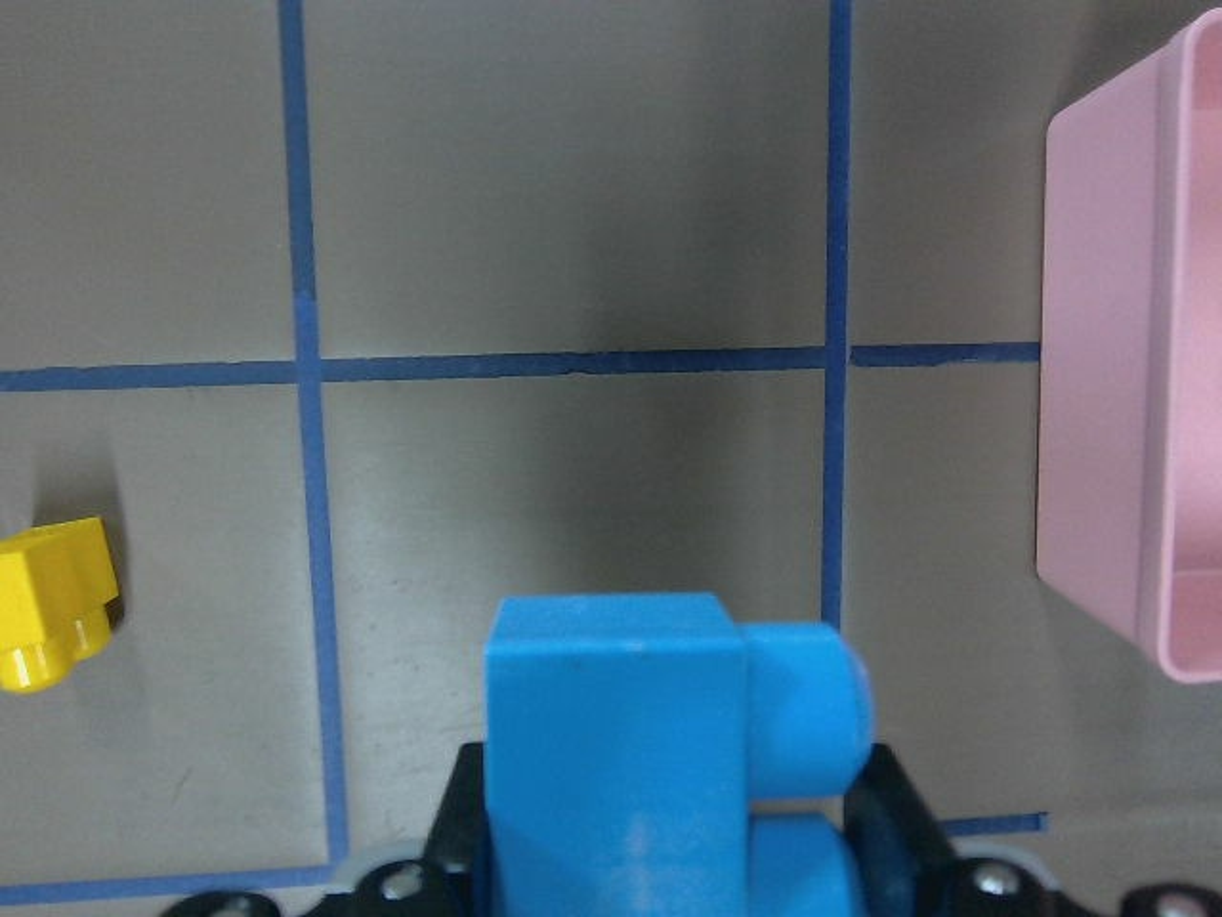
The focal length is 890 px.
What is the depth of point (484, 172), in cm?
38.8
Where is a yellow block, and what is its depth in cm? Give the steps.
Pixel: (58, 572)
Endpoints: (59, 524), (59, 681)
Apparent span = 681 - 524 = 157 px
True span ≈ 6.5 cm
Distance from the camera = focal length * true span / apparent span = 890 * 6.5 / 157 = 36.8 cm
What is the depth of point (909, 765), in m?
0.443
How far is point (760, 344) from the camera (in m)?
0.408
